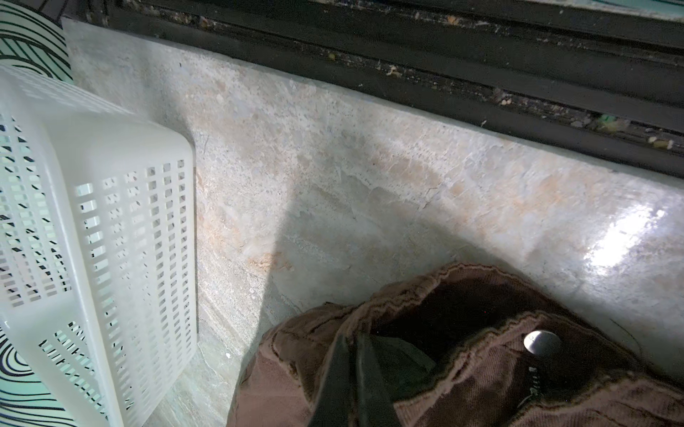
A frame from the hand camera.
Operator: How much extra distance from the camera does the surface at (159, 303) have compared with the surface at (91, 153)? No need to be exact.
Robot: The difference in camera distance, the surface at (159, 303) minus the surface at (91, 153), is 8 centimetres.
Operator: Figure out whether the surface at (377, 58) or the surface at (630, 219) is nearer the camera.
Robot: Depth-wise, of the surface at (630, 219) and the surface at (377, 58), the nearer is the surface at (630, 219).
Operator: How far away does the surface at (589, 114) sit from the point where this was shot? No need to be exact.
Robot: Along the camera's viewing axis, the surface at (589, 114) is 13 centimetres out.
